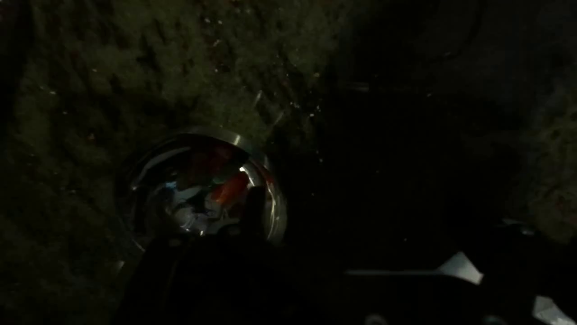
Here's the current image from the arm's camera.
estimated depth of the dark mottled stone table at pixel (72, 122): 0.271 metres
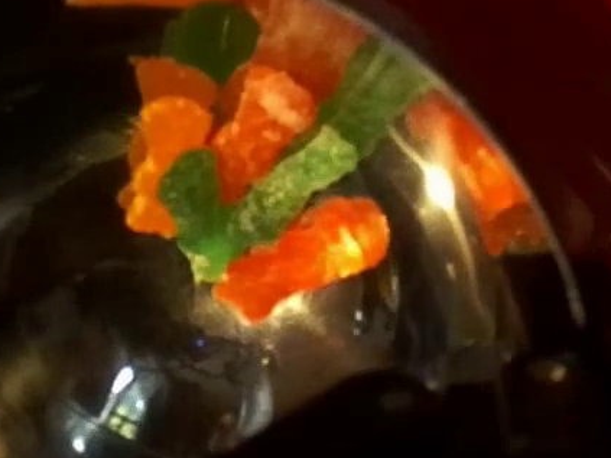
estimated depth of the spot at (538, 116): 0.198 metres
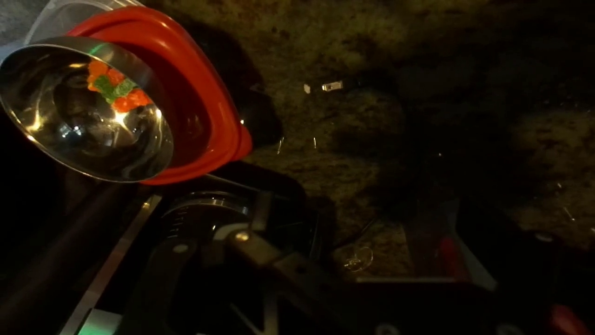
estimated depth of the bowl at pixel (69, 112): 0.292 metres
